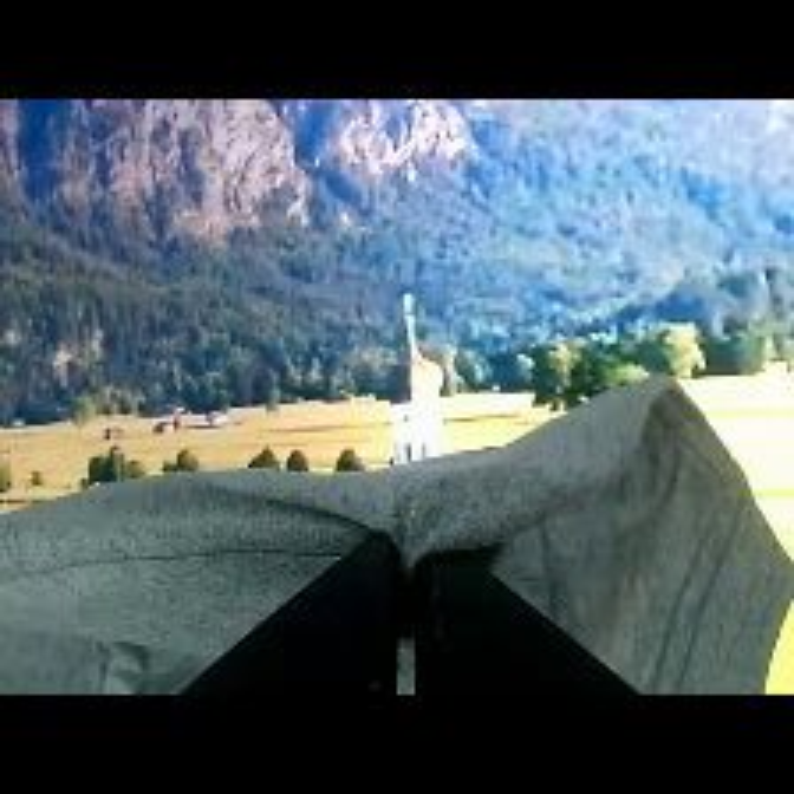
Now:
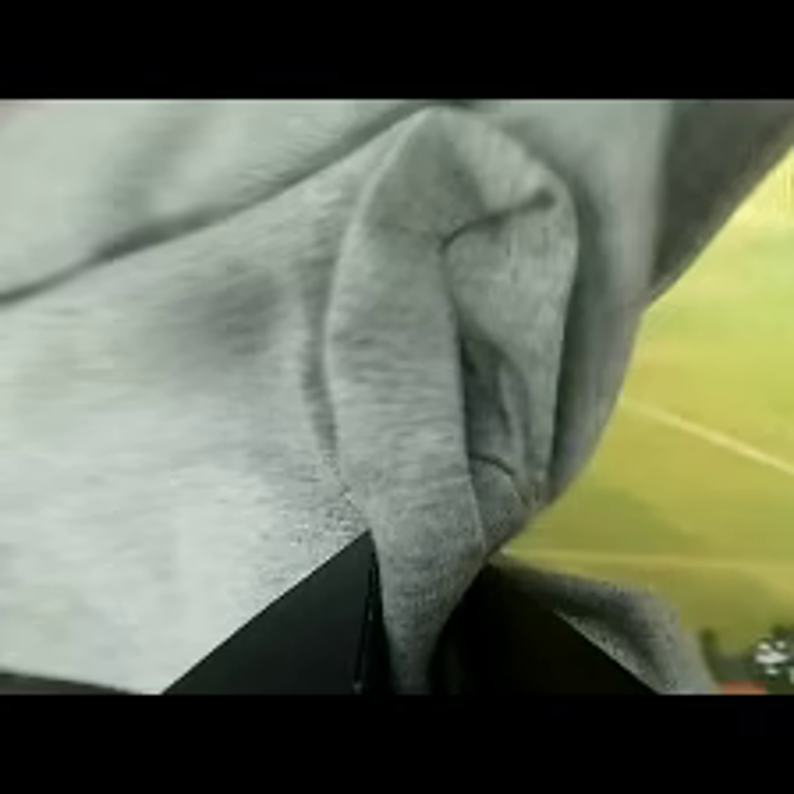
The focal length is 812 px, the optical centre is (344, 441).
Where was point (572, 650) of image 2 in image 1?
on the gripper
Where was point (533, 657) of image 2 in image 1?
on the gripper
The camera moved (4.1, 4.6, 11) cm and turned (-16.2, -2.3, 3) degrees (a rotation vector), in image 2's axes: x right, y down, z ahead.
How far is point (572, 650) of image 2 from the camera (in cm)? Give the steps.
Same point in image 1: it moves with the camera, so can't triangulate
Depth ≈ 11.5 cm
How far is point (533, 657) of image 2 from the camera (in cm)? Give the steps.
Same point in image 1: it moves with the camera, so can't triangulate
Depth ≈ 11.3 cm
